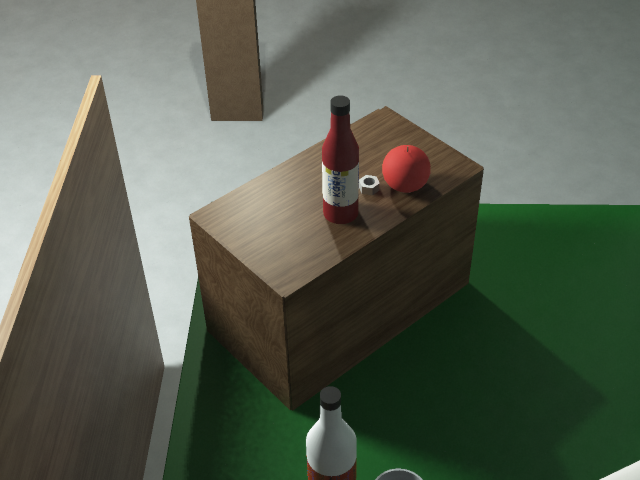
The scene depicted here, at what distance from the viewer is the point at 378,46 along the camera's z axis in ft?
11.842

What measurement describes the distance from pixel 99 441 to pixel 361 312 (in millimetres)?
628

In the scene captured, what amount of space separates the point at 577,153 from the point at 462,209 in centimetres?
156.4

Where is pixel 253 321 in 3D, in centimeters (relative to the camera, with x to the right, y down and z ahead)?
(-11.4, 13.9, 159.7)

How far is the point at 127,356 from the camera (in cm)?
209.9

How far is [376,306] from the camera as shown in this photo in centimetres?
167.1

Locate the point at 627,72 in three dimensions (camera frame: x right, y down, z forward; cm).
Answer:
(113.5, -61.9, 345.2)

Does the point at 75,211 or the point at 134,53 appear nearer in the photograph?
the point at 75,211

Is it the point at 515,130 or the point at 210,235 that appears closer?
the point at 210,235

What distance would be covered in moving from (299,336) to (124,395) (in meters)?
0.688

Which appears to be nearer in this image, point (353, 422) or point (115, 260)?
point (353, 422)

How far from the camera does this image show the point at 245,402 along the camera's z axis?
1.681 metres

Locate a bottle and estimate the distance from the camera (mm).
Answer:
(331, 442), 1361 mm

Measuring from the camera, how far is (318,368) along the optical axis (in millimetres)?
1648

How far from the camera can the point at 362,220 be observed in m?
1.580

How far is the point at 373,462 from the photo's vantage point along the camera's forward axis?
1587mm

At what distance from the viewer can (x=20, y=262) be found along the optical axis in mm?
2805

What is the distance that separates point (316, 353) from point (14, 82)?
2.320 metres
